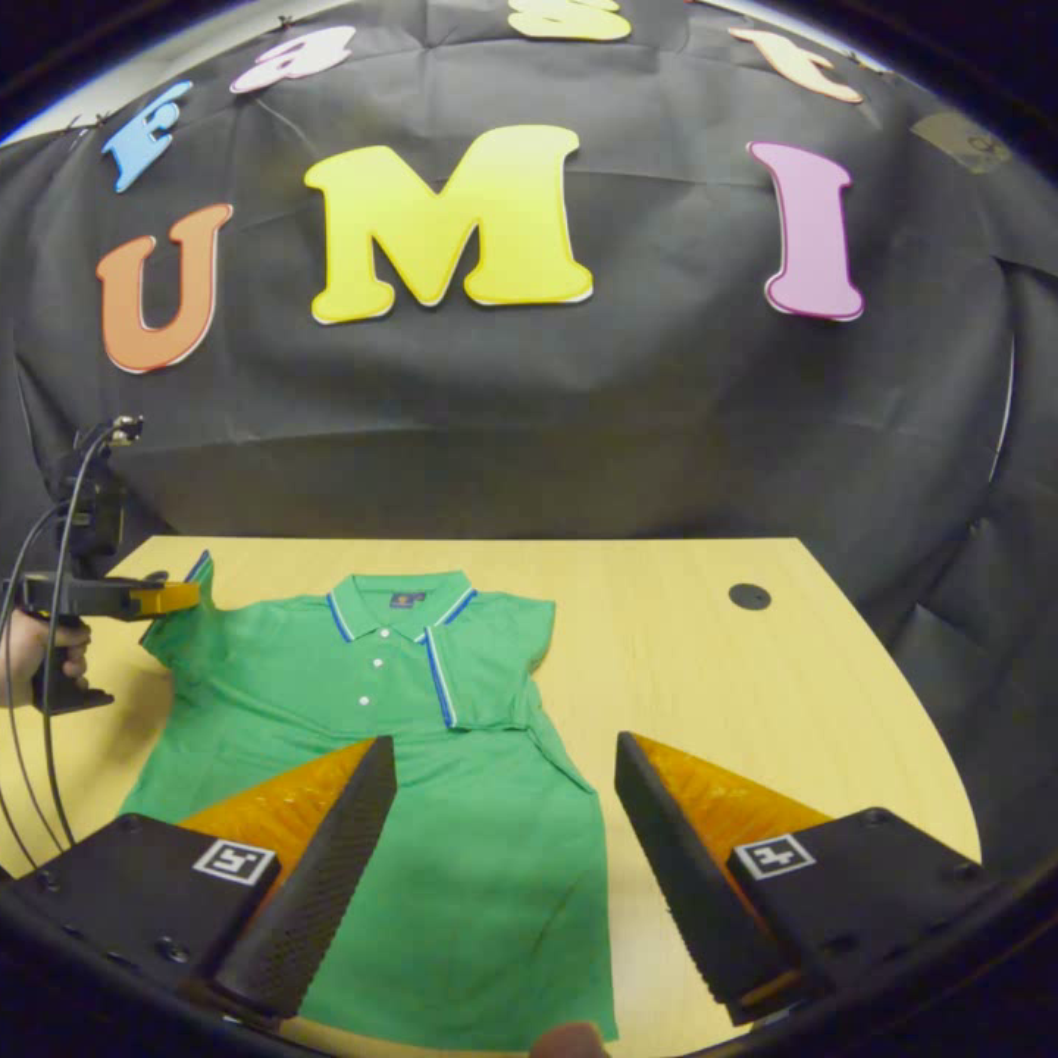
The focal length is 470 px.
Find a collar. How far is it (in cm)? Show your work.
Position in the image: (360, 597)
Edges: (333, 611), (466, 605)
Apparent size = √((466 - 333)² + (611 - 605)²) = 133 px
Physical size ≈ 16.1 cm
Depth = focal length × physical size / apparent size = 470 × 16.1 / 133 = 56.9 cm
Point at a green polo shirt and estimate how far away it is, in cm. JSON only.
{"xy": [301, 681], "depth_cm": 42.0}
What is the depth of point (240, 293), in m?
0.50
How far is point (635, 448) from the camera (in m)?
0.58
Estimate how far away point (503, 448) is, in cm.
59.8
